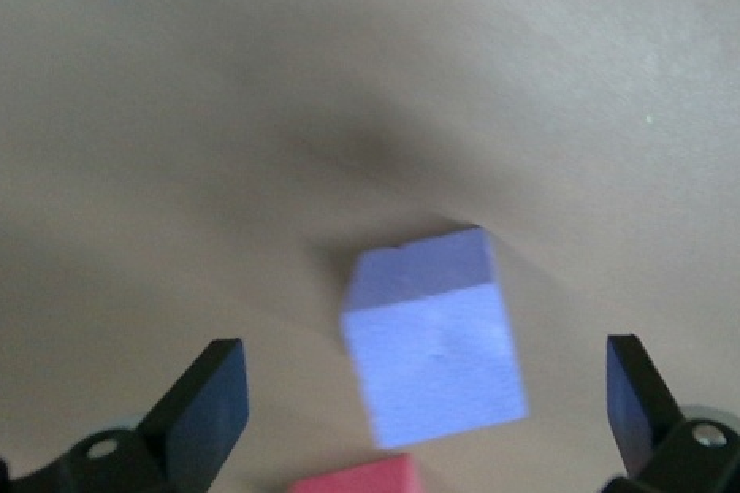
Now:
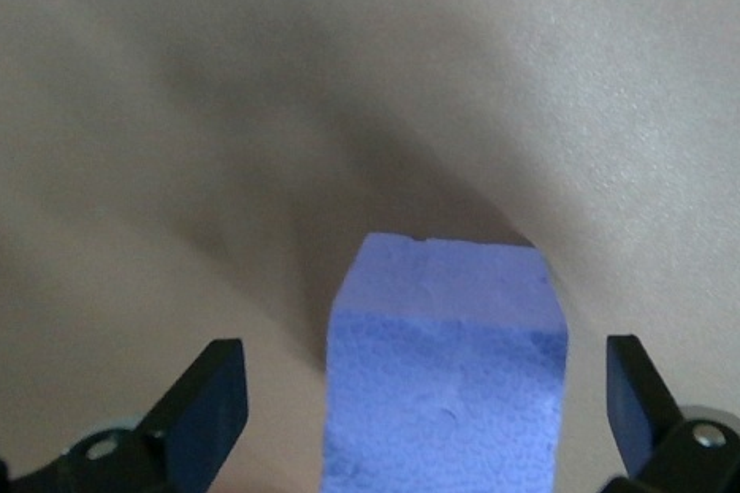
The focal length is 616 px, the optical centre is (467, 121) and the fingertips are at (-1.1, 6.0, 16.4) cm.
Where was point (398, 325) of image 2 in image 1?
[385, 311]
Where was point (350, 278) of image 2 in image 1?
[352, 289]
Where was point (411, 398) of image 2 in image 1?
[408, 356]
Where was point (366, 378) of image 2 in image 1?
[375, 350]
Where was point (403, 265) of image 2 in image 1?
[387, 269]
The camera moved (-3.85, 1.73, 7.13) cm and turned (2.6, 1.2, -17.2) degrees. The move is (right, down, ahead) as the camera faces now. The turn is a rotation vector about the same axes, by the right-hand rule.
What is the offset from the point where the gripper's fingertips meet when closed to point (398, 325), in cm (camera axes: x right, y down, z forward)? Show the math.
In image 1: (385, 311)
Lens distortion: small
Corrected for the turn = (385, 311) rotated by (-2.6, -1.2, 17.2) degrees = (313, 307)
Shift in x = 313 - 398 = -85 px
Pixels from centre = 313 - 467 = -154 px
Depth = (focal length * move right - pixels from centre * move ahead) / shift = (616 * (-3.85) - (-154) * 7.13) / (-85) = (-2371.6 - (-1098.02)) / (-85) = -1273.58 / (-85) = 15.0 cm
Right of the camera = (x - centre x) * depth / focal length = (398 - 467) * 15.0 / 616 = -1.7 cm
Down from the camera = (y - centre y) * depth / focal length = (325 - 121) * 15.0 / 616 = 5.0 cm
Offset = (right, down, depth) - fingertips = (-1.7, 5.0, 15.0) - (-1.1, 6.0, 16.4) = (-0.6, -1.0, -1.4) cm
Is that point where the fingertips would close? maybe
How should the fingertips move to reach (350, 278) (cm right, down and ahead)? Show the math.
In image 1: (352, 289)
Lens distortion: small
Corrected for the turn = (352, 289) rotated by (-2.6, -1.2, 17.2) degrees = (288, 275)
Shift in x = 288 - 350 = -62 px
Pixels from centre = 288 - 467 = -179 px
Depth = (focal length * move right - pixels from centre * move ahead) / shift = (616 * (-3.85) - (-179) * 7.13) / (-62) = (-2371.6 - (-1276.27)) / (-62) = -1095.33 / (-62) = 17.7 cm
Right of the camera = (x - centre x) * depth / focal length = (350 - 467) * 17.7 / 616 = -3.4 cm
Down from the camera = (y - centre y) * depth / focal length = (278 - 121) * 17.7 / 616 = 4.5 cm
Offset = (right, down, depth) - fingertips = (-3.4, 4.5, 17.7) - (-1.1, 6.0, 16.4) = (-2.3, -1.5, 1.3) cm
Is that point where the fingertips would close? maybe
